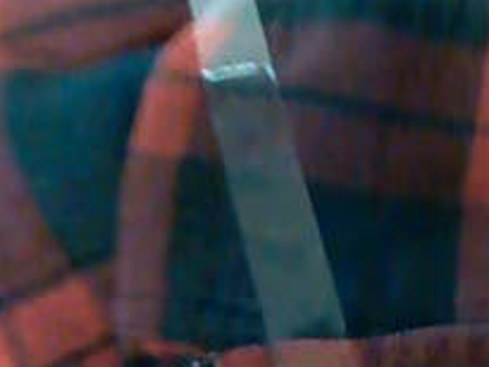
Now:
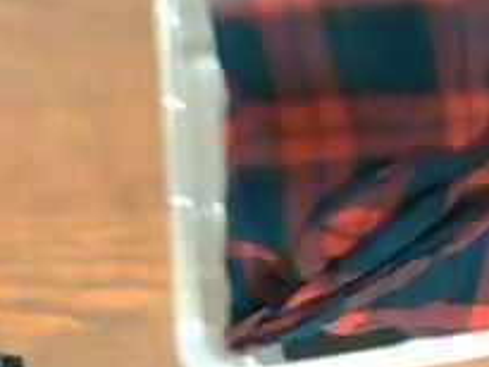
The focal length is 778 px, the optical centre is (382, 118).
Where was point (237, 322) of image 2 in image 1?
out of view
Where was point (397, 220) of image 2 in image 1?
out of view
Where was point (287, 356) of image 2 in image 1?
out of view
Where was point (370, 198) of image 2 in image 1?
out of view
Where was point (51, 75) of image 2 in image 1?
out of view
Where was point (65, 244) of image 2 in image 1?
out of view
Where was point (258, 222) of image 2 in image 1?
out of view
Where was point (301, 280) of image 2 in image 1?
out of view
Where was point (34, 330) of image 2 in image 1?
out of view
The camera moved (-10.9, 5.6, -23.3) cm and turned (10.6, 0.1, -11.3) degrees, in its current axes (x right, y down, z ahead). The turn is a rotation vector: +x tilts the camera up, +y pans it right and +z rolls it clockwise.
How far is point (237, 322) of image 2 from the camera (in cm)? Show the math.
Same point in image 1: out of view, so can't triangulate
Depth by eye ~ 33.0 cm
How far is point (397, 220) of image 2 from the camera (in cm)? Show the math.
Same point in image 1: out of view, so can't triangulate
Depth by eye ~ 32.7 cm
